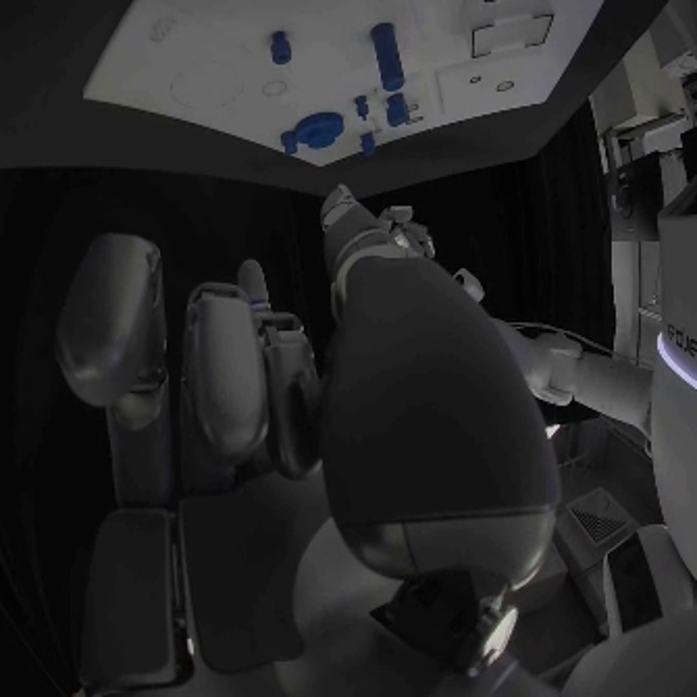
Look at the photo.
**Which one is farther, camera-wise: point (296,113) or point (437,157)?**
point (437,157)

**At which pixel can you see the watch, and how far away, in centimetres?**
not found

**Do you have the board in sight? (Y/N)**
Y

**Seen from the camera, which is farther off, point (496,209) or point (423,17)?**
point (496,209)

